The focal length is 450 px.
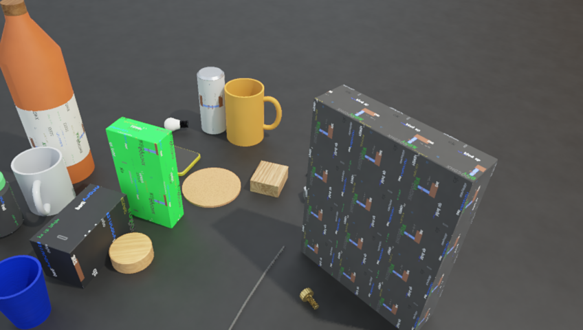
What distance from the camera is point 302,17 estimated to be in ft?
4.921

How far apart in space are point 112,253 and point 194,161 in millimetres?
256

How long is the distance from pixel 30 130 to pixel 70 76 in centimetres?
43.4

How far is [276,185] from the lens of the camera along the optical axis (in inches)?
30.75

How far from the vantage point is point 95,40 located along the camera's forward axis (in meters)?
1.282

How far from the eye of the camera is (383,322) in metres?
0.611

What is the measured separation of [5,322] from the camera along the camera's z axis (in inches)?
23.05

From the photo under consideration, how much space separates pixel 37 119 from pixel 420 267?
61.6 cm

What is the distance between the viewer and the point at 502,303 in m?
0.644

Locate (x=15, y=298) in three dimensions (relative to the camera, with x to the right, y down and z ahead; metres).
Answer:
(-0.328, 0.159, 0.529)

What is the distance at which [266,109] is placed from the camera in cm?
103.0

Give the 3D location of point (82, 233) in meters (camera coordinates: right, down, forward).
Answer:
(-0.286, 0.094, 0.609)

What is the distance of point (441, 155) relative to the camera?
1.484ft

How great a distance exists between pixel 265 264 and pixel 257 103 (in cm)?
32.9

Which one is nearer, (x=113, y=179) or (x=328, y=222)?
(x=328, y=222)

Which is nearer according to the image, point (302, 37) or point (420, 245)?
point (420, 245)

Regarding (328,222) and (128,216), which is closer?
(328,222)
